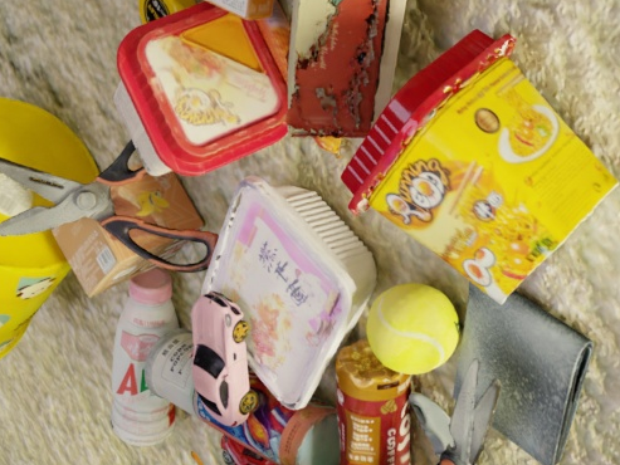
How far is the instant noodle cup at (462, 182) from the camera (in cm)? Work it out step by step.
Endpoints: (349, 207), (513, 44)
Physical size: about 13.7 cm
Size in pixels = sqrt((513 - 349)^2 + (207 - 44)^2) = 231 px
Focal length: about 1150 px
Distance from the camera = focal length * physical size / size in pixels = 1150 * 13.7 / 231 = 68.2 cm
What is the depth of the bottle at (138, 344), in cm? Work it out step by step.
Endpoints: (146, 271), (142, 445)
Physical size: about 17.4 cm
Size in pixels = sqrt((146 - 142)^2 + (445 - 271)^2) = 174 px
Distance from the camera = focal length * physical size / size in pixels = 1150 * 17.4 / 174 = 115.0 cm
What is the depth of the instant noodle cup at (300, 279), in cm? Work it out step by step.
Endpoints: (344, 221), (252, 369)
Physical size: about 13.8 cm
Size in pixels = sqrt((344 - 252)^2 + (369 - 221)^2) = 174 px
Distance from the camera = focal length * physical size / size in pixels = 1150 * 13.8 / 174 = 91.2 cm
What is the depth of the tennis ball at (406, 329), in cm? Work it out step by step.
Endpoints: (365, 329), (459, 329)
Physical size: about 6.6 cm
Size in pixels = 459 - 365 = 94 px
Distance from the camera = focal length * physical size / size in pixels = 1150 * 6.6 / 94 = 80.7 cm
